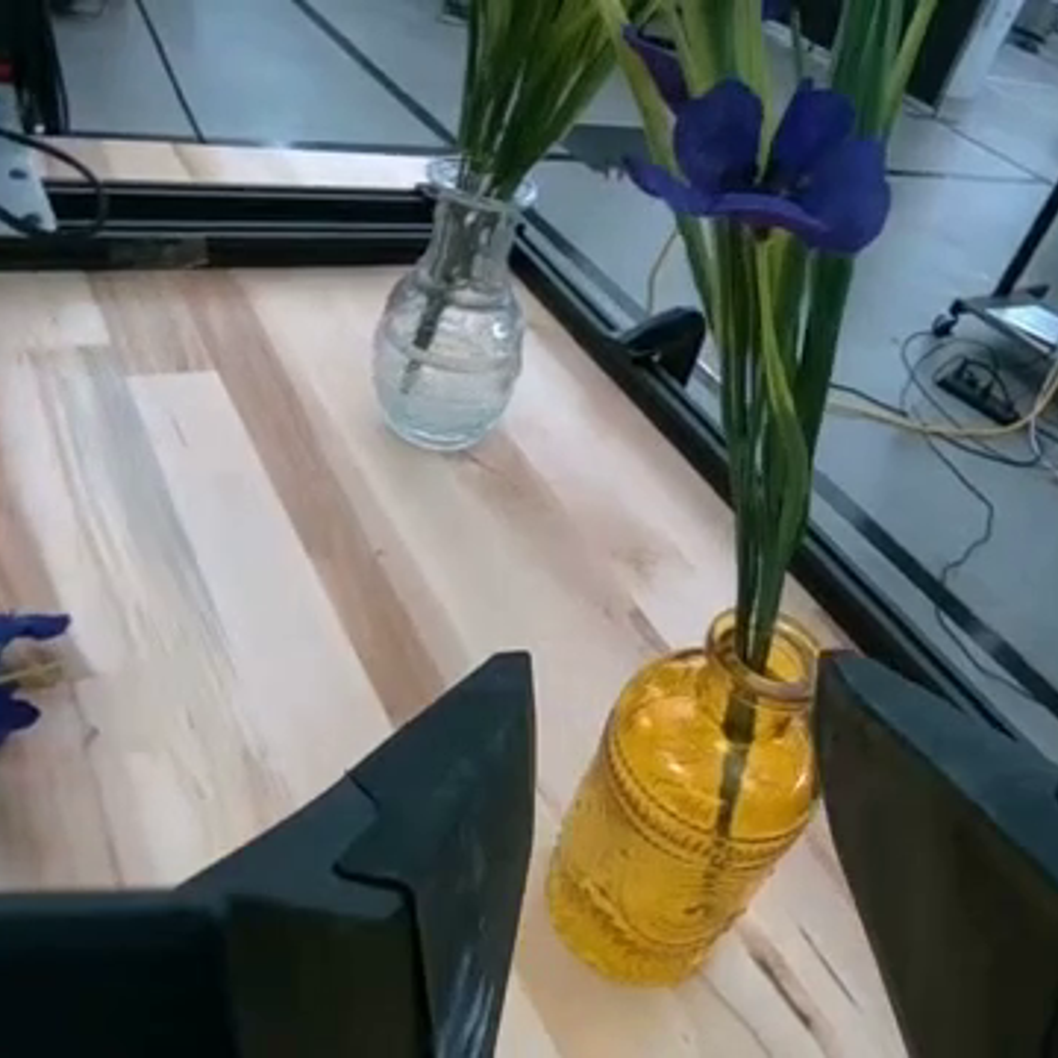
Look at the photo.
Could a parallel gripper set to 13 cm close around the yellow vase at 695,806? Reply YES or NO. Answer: YES
